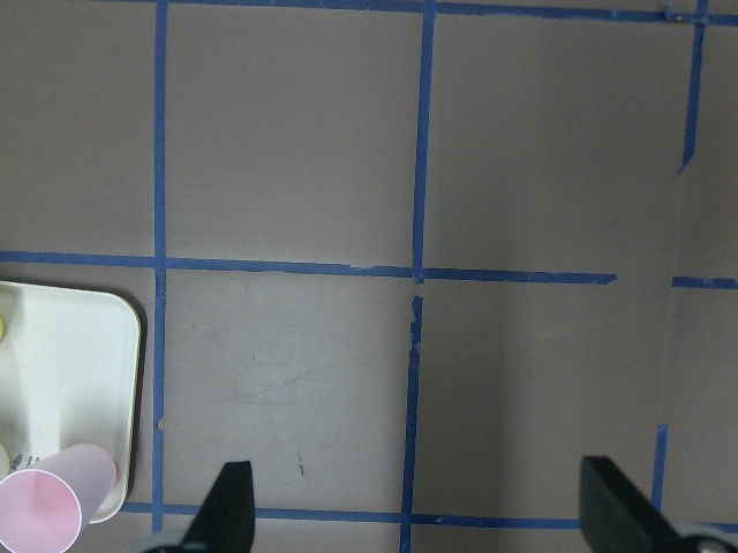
<question>The point at (51, 134) closer than 30cm to the lens? True or false?</question>
<answer>False.</answer>
<question>how far away is the point at (170, 32) from the camera in this shot
I need it in cm. Digits only.</question>
<answer>48.0</answer>
<question>Where along the depth axis is the point at (194, 206), counting from the camera in cm? Digits only.</question>
<answer>49.5</answer>
<question>What distance separates the point at (83, 334) from the camera in cm? Digits only.</question>
<answer>50.3</answer>
